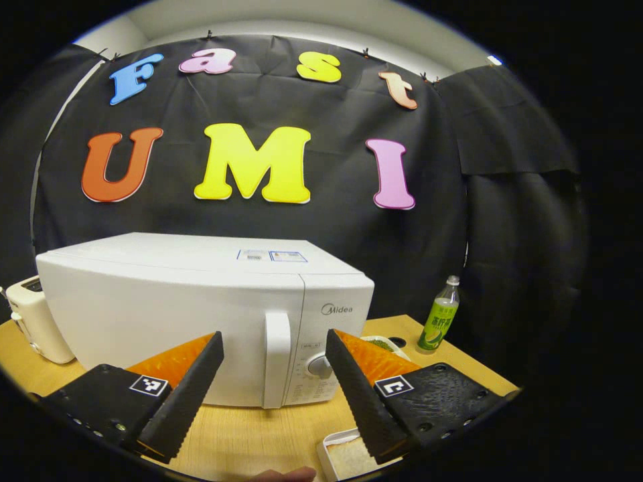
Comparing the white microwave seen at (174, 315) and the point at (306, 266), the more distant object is the point at (306, 266).
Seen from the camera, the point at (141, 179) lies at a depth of 42.8 centimetres.
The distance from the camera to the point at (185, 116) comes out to 46.5 centimetres.
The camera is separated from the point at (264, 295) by 16.2 centimetres.
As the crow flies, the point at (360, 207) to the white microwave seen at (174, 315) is 57.3 centimetres.
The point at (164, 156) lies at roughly 45.3 centimetres from the camera.
